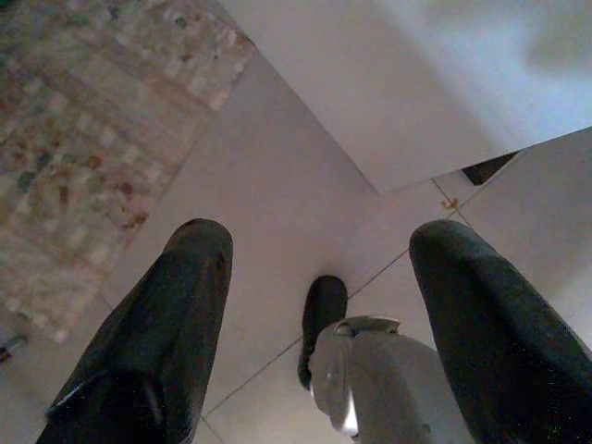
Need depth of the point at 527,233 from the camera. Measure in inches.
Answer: about 25.1 inches
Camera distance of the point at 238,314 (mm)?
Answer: about 639 millimeters
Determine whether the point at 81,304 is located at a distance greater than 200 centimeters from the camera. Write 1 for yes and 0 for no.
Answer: 0
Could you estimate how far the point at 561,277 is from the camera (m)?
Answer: about 0.639 meters
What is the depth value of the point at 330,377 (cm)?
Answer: about 35.2 centimeters
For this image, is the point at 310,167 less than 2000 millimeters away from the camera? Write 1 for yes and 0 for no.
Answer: 1
